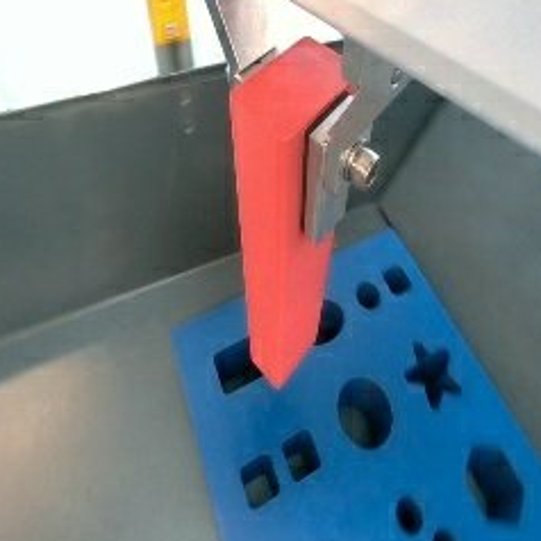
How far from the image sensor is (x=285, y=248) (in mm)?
139

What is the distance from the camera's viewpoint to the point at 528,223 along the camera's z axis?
32.6 cm

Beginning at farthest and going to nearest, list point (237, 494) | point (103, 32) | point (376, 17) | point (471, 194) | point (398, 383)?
point (103, 32) > point (471, 194) > point (398, 383) > point (237, 494) > point (376, 17)

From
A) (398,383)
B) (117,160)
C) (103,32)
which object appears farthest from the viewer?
(103,32)

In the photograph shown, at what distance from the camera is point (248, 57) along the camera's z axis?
0.117 meters

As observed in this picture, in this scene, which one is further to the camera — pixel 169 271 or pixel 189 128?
pixel 169 271

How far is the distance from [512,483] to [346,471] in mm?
126

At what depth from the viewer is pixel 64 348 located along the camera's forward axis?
0.336 metres

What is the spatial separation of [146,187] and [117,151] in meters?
0.035

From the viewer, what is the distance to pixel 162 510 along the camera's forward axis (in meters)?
0.280

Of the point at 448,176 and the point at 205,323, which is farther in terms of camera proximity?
the point at 448,176

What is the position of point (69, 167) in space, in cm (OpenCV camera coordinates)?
(-16.5, -6.4, 29.0)

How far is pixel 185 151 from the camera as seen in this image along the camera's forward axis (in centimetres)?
32.6

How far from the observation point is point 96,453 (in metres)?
0.296

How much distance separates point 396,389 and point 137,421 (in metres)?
0.220

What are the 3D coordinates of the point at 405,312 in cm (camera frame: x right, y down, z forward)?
(12.1, 2.8, 31.5)

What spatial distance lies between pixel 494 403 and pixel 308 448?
0.152 metres

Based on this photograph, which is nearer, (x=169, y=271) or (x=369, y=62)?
(x=369, y=62)

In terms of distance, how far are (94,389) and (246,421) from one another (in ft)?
0.495

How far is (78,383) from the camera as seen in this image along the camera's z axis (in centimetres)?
32.2

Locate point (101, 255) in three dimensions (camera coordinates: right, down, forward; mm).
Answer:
(-161, -11, 337)

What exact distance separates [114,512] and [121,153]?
0.722ft

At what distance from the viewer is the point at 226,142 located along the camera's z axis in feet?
1.102
